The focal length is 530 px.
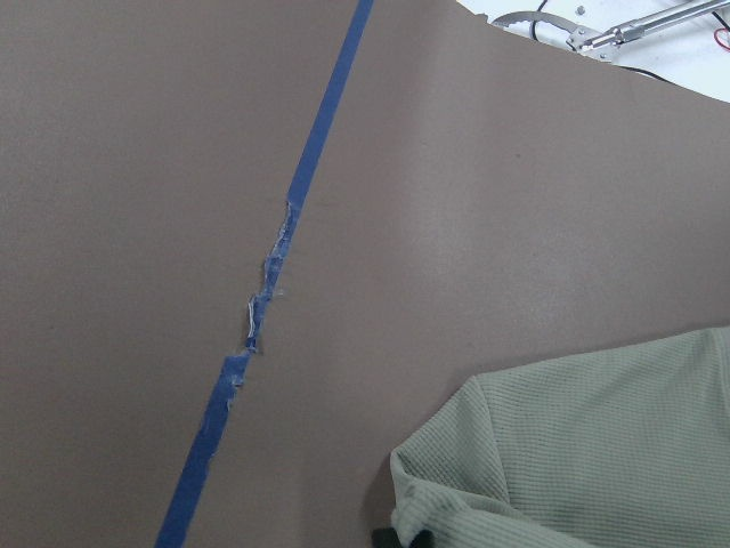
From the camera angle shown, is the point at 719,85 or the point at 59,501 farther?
the point at 719,85

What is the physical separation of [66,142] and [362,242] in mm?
161

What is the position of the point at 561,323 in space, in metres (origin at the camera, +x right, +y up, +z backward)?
(0.102, -0.024, -0.276)

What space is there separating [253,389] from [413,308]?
87mm

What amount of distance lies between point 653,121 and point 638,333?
17.2 centimetres

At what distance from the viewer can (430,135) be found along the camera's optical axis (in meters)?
0.323

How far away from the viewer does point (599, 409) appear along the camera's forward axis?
258 mm

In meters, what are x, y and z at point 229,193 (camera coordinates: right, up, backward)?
(-0.071, 0.044, -0.278)

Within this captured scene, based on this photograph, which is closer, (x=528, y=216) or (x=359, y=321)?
(x=359, y=321)

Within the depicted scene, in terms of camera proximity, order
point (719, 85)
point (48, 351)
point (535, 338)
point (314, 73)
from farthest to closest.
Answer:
point (719, 85)
point (314, 73)
point (535, 338)
point (48, 351)

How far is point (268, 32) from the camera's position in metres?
0.338

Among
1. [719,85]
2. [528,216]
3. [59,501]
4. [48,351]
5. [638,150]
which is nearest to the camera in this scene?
[59,501]

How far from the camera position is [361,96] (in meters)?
0.327

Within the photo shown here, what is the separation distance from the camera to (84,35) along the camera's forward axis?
309mm

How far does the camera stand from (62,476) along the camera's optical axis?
20.3 centimetres

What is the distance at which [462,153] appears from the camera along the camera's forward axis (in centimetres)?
32.1

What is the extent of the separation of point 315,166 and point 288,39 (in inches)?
4.00

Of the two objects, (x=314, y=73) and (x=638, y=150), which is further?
(x=638, y=150)

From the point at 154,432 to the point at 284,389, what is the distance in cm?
5.5

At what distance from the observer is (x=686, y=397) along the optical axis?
0.885ft

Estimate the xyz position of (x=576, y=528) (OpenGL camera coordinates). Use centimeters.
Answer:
(9.2, -10.9, -23.0)

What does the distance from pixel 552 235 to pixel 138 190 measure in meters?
0.226

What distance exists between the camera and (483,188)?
31.1 centimetres
